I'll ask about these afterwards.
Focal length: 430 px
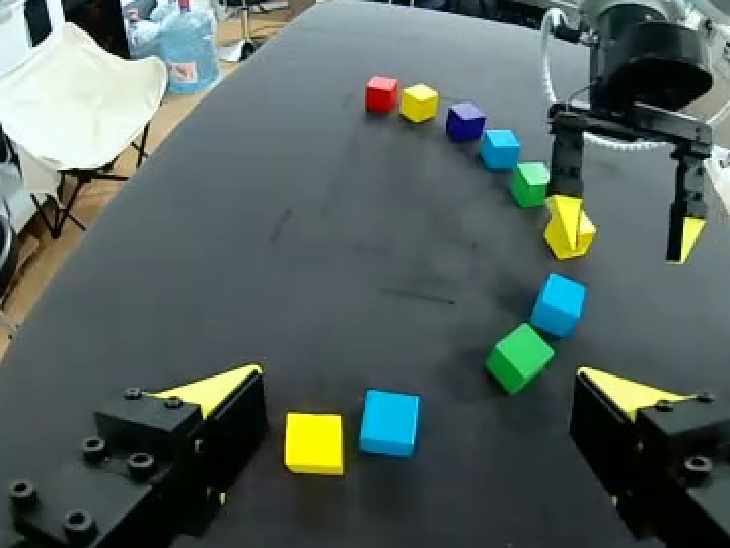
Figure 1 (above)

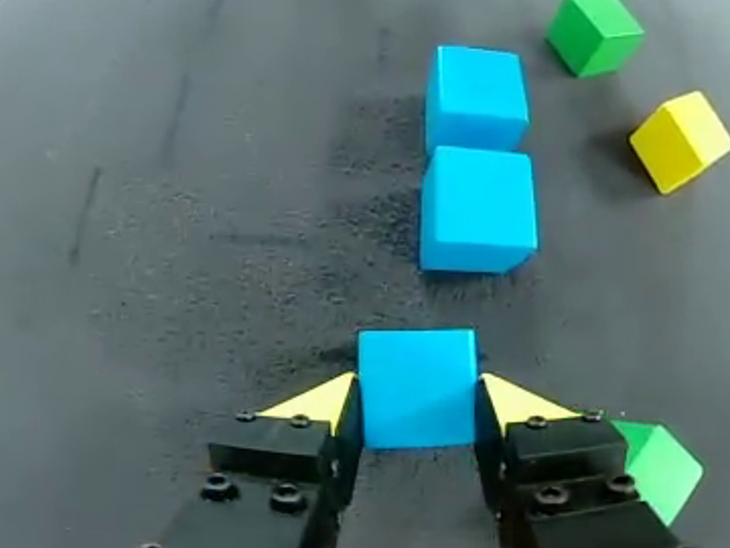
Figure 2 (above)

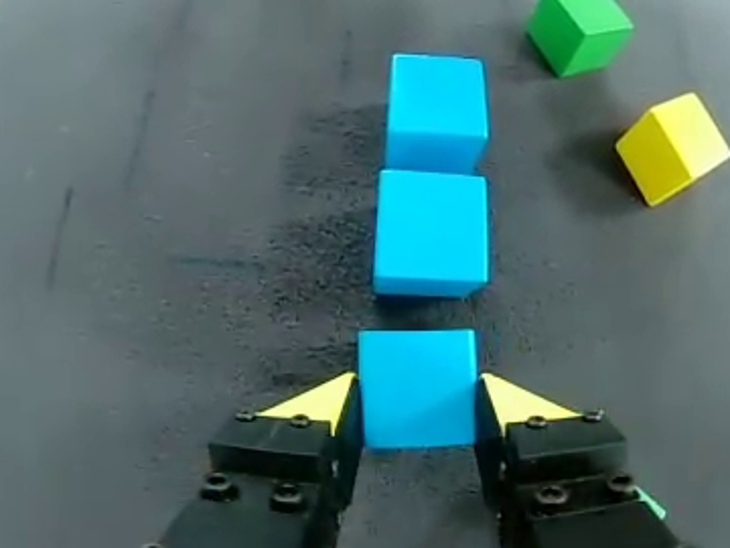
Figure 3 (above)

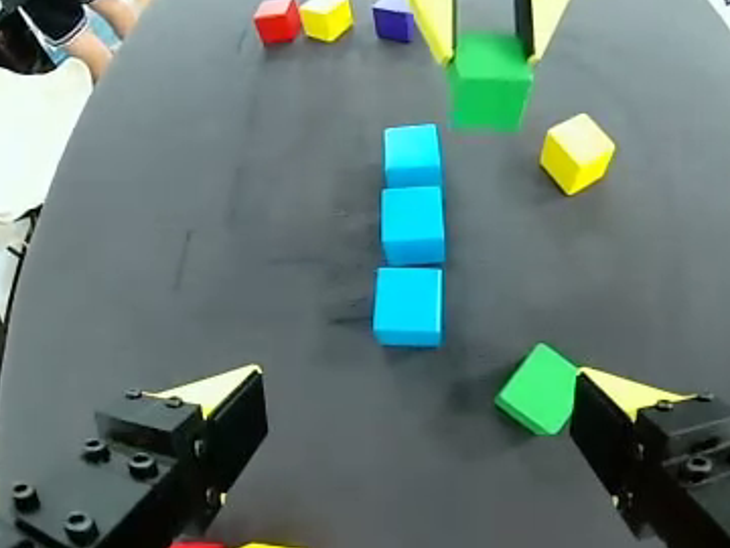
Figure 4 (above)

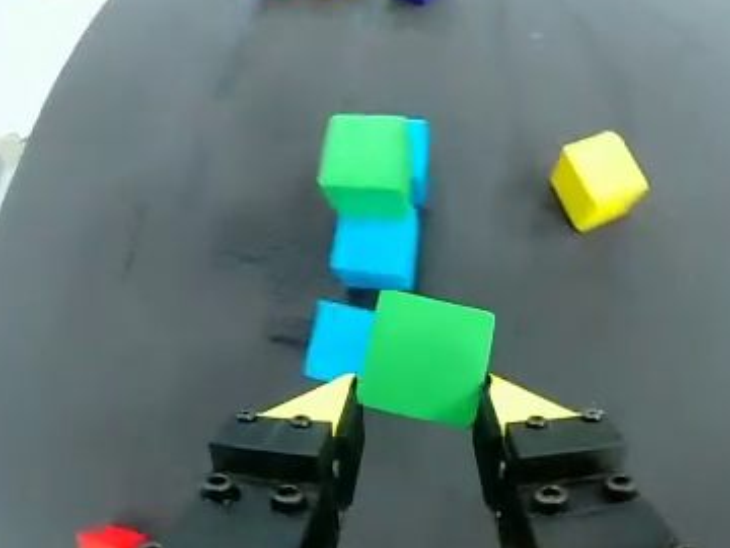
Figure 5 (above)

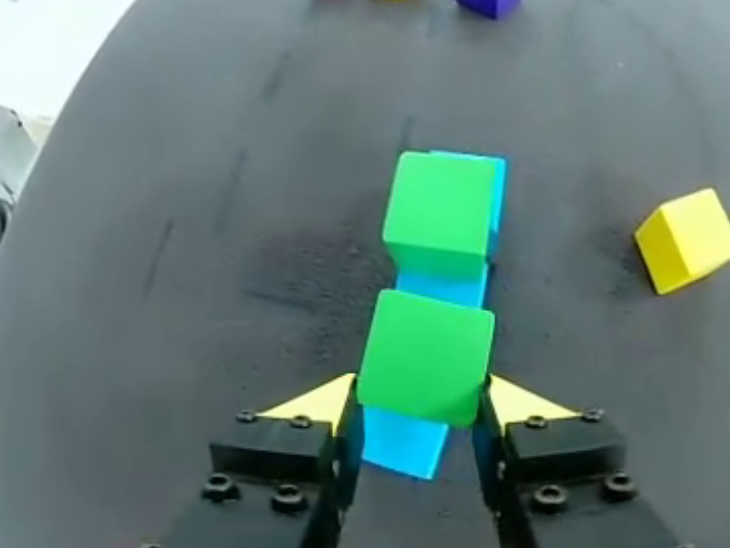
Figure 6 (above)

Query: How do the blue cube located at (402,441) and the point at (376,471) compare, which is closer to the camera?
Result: The blue cube located at (402,441).
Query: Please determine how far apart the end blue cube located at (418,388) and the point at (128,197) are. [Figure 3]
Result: 12.8cm.
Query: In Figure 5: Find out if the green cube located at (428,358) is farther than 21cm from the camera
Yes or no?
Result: No.
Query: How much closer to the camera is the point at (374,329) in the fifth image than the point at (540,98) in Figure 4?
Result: 15.0cm.
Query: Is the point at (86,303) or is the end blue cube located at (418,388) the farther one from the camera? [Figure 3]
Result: The point at (86,303).
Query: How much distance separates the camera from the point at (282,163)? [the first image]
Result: 41.2cm.
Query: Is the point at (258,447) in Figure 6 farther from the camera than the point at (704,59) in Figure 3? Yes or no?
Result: No.
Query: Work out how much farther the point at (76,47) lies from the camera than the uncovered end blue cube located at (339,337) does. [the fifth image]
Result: 14.2cm.
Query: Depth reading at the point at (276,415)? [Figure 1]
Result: 26.1cm.
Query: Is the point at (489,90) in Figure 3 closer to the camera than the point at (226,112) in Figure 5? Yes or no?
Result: Yes.
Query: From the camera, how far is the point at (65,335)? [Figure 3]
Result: 13.7cm.
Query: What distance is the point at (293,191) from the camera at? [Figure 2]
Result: 14.8cm.
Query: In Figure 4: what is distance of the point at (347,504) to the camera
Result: 18.8cm.
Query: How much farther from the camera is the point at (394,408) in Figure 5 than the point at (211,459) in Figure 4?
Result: 2.4cm.
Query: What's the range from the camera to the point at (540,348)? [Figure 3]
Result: 13.4cm.
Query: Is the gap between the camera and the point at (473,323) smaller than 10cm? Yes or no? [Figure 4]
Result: No.
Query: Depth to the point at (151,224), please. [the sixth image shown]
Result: 21.8cm.
